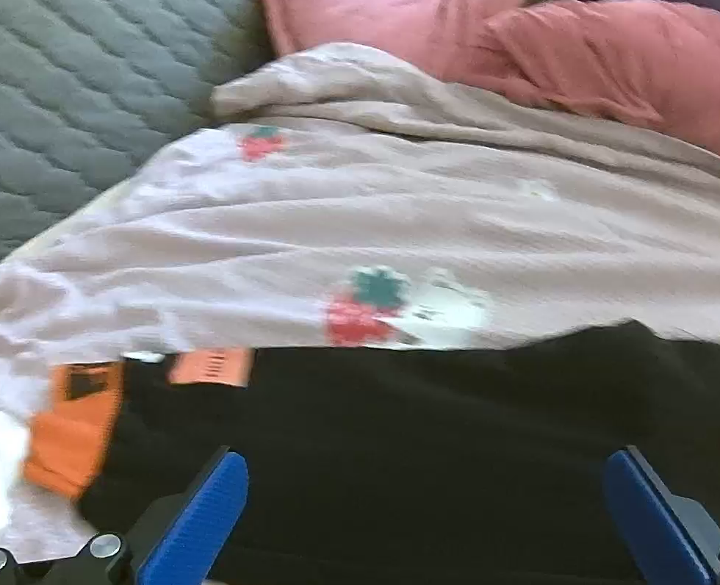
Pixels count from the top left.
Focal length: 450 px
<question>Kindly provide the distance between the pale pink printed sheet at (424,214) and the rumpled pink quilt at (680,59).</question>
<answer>My estimate is 33.0 centimeters.</answer>
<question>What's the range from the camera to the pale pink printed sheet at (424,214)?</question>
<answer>Looks like 32.2 centimeters.</answer>
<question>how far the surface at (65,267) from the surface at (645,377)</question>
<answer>The distance is about 39.6 centimeters.</answer>
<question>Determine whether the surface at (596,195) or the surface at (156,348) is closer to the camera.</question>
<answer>The closer one is the surface at (156,348).</answer>
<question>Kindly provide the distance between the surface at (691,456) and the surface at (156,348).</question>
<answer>Straight line: 29.4 centimeters.</answer>
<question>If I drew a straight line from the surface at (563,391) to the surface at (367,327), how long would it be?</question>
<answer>roughly 11.2 centimeters</answer>
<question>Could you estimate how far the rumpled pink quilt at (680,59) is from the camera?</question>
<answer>That's 33.0 centimeters.</answer>
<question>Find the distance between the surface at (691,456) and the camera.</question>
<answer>Roughly 16.0 centimeters.</answer>
